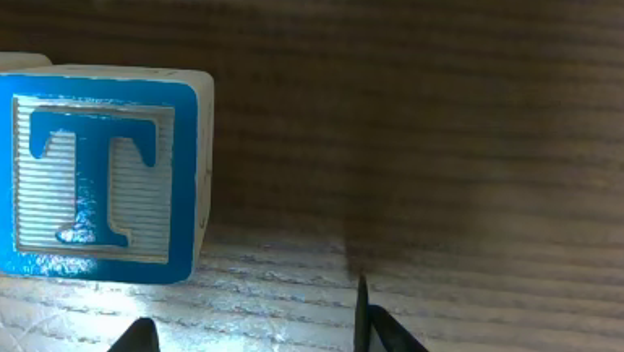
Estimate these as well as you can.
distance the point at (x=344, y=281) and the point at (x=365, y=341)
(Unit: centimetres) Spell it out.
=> Two centimetres.
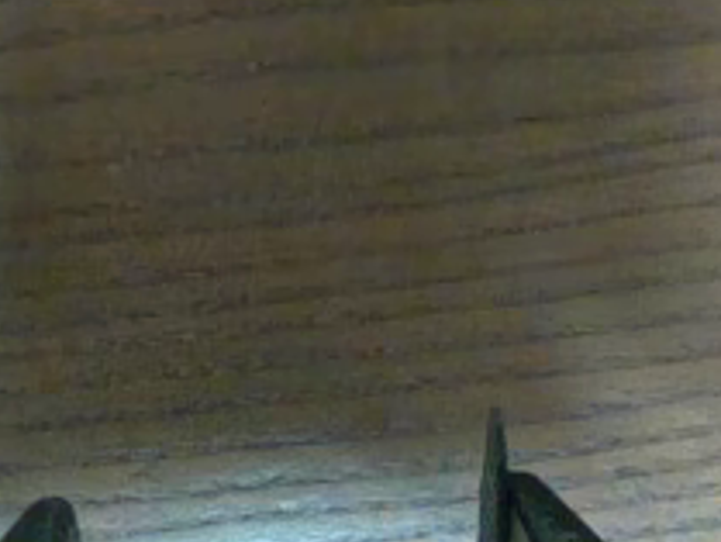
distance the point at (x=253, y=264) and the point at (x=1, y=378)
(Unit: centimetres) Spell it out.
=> Three centimetres.
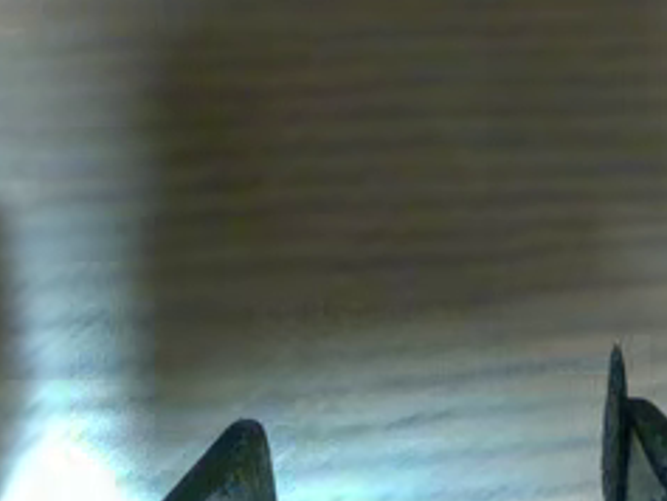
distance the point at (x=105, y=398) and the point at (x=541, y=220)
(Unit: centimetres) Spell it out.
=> Six centimetres.
